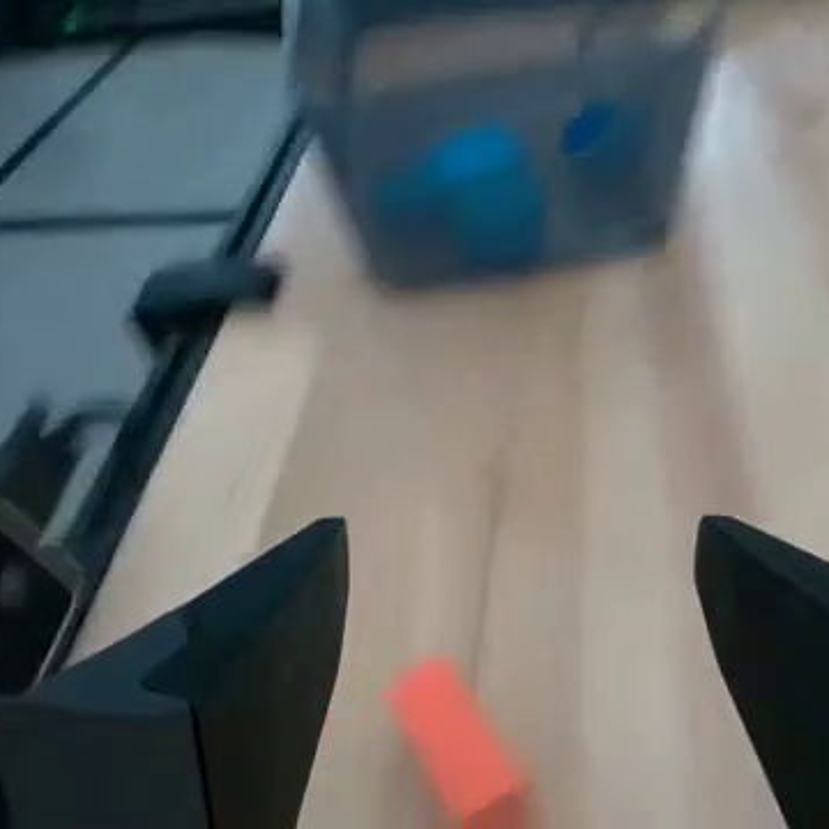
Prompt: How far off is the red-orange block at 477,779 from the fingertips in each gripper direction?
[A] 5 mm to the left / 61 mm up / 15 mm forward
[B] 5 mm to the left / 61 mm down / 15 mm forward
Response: B

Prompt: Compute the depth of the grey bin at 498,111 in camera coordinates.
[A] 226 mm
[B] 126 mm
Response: A

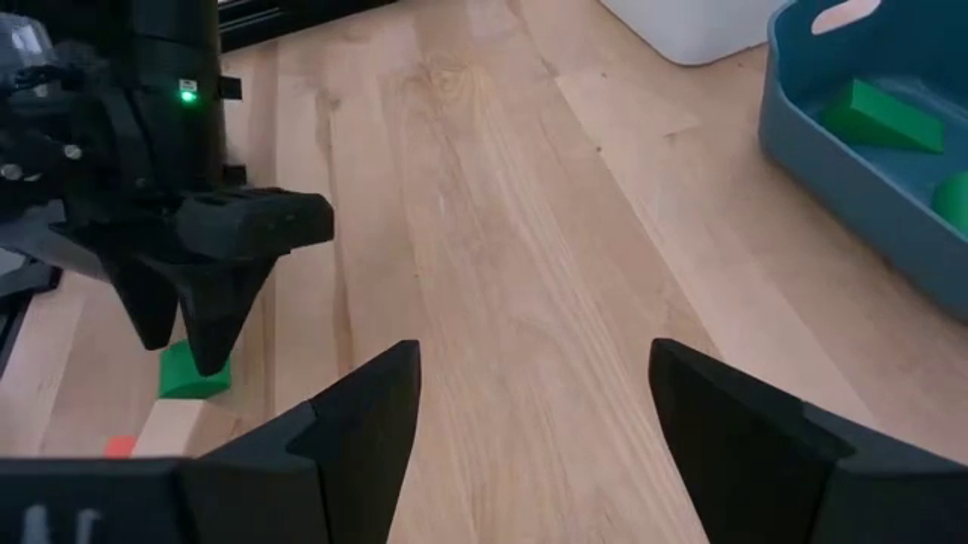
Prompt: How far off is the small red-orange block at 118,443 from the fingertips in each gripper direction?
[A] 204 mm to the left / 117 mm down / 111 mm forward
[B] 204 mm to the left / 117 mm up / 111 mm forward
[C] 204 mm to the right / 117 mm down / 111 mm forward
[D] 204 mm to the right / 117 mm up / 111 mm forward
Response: A

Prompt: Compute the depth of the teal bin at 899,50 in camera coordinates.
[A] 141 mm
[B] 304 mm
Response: B

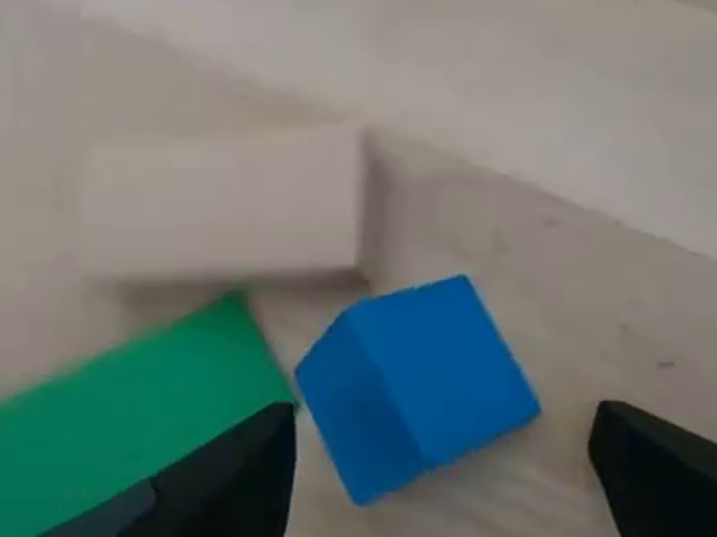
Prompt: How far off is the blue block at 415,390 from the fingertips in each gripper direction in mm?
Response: 6 mm to the left / 10 mm up / 6 mm back

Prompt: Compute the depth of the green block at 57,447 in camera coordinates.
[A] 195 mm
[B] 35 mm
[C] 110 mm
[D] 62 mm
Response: C

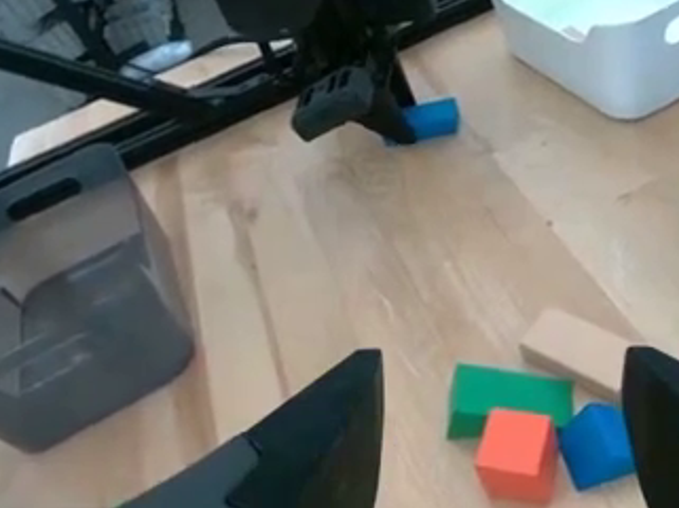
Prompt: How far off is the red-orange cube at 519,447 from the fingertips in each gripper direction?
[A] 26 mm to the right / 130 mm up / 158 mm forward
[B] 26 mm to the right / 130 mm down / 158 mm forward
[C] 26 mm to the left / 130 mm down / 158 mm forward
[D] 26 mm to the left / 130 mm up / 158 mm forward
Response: B

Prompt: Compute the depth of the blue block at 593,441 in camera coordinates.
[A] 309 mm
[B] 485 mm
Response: A

